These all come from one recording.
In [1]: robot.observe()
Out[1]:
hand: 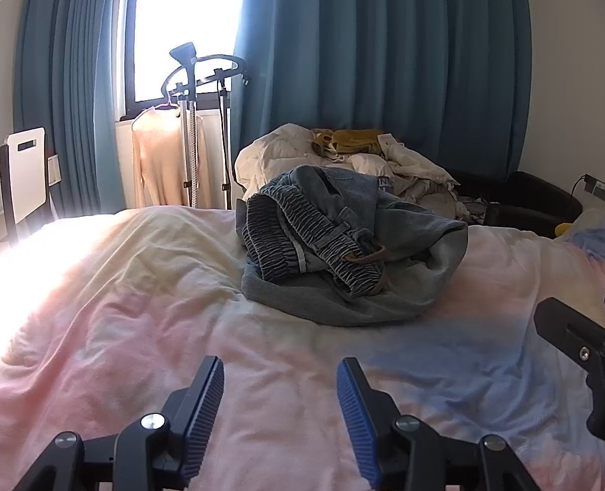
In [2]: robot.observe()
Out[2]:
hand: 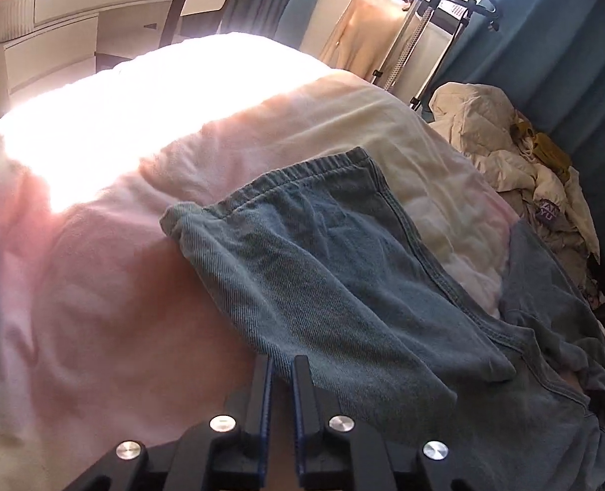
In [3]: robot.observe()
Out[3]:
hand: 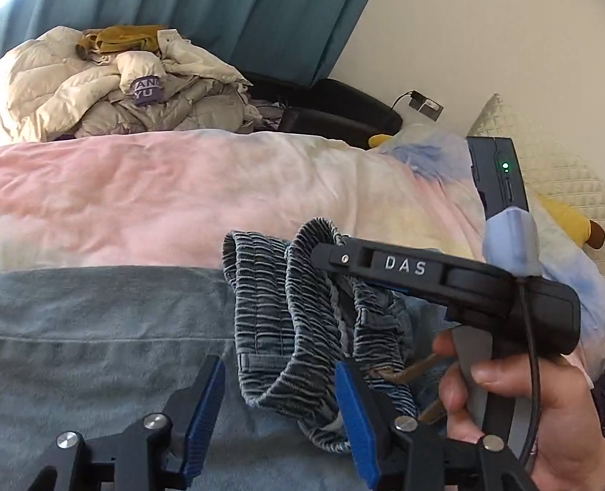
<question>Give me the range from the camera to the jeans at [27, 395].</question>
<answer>0.10 metres.</answer>
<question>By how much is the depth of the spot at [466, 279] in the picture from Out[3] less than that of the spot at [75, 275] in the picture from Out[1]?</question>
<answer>0.24 metres.</answer>
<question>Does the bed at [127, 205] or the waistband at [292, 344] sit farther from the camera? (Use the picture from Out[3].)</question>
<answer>The bed.</answer>
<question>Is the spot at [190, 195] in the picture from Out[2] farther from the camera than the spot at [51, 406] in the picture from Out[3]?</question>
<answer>Yep.</answer>
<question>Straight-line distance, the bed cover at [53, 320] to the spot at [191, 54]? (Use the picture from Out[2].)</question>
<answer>0.40 metres.</answer>
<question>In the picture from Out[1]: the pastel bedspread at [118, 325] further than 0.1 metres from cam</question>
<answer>Yep.</answer>
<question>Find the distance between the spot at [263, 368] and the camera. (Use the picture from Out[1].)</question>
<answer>0.29 metres.</answer>
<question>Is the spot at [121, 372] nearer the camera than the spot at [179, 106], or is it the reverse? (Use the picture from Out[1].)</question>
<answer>The spot at [121, 372].</answer>
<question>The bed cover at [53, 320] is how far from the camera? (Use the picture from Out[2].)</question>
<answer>0.13 metres.</answer>
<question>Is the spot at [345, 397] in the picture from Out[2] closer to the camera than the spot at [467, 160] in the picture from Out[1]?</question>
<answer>Yep.</answer>
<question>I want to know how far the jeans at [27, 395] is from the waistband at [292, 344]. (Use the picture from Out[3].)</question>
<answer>0.16 metres.</answer>
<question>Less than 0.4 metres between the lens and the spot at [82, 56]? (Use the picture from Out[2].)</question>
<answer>Nope.</answer>
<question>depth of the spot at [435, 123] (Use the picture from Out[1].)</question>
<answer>1.44 metres.</answer>
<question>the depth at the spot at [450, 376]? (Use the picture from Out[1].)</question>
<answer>0.29 metres.</answer>
